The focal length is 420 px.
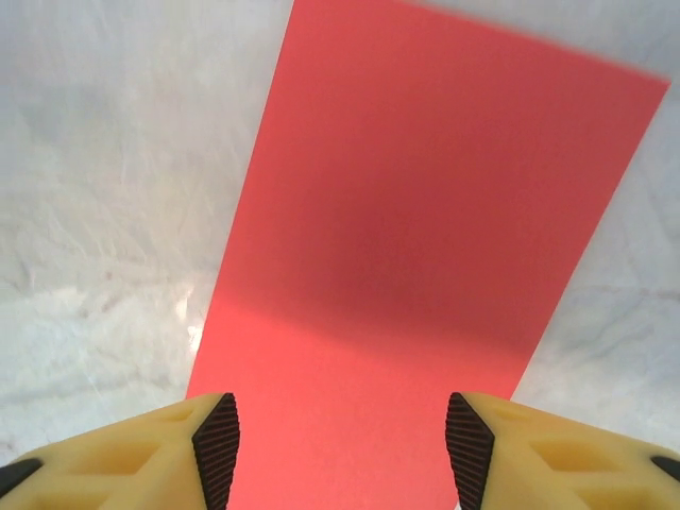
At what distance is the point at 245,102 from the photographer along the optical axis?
4.82 inches

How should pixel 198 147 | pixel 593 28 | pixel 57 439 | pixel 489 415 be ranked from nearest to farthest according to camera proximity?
pixel 489 415 → pixel 593 28 → pixel 198 147 → pixel 57 439

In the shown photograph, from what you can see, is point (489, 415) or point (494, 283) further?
point (494, 283)

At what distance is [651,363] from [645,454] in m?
0.07

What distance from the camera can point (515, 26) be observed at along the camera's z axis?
0.11m

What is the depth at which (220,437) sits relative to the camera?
82mm

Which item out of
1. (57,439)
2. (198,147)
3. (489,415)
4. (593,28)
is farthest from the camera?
(57,439)

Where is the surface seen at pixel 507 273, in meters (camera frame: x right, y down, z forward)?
(0.049, 0.005, 0.118)

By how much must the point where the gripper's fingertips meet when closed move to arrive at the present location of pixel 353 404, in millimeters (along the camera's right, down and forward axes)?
(4, 12, 41)

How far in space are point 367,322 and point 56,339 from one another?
114mm

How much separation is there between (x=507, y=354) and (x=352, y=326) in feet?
0.15

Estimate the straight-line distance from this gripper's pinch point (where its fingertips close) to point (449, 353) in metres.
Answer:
0.05

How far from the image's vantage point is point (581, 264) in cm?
11.4

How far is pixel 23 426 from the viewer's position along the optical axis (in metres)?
0.16

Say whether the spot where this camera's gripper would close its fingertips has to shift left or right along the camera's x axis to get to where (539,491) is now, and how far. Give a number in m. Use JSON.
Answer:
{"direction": "right", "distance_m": 0.026}

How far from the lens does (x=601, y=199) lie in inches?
4.32

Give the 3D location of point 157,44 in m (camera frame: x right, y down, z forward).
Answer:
(-0.053, -0.064, 0.124)

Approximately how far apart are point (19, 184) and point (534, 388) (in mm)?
180

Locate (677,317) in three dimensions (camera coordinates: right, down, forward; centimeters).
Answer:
(9.2, 1.6, 11.2)

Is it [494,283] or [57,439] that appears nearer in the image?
[494,283]

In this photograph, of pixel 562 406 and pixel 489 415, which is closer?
pixel 489 415

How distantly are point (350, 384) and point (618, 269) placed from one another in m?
0.08

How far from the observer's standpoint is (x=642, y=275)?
0.11m

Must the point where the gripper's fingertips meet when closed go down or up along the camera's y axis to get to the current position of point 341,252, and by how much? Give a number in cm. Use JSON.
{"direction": "up", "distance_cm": 3.6}

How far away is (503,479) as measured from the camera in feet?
0.21

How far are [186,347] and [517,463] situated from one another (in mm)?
112

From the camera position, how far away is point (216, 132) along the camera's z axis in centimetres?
12.6
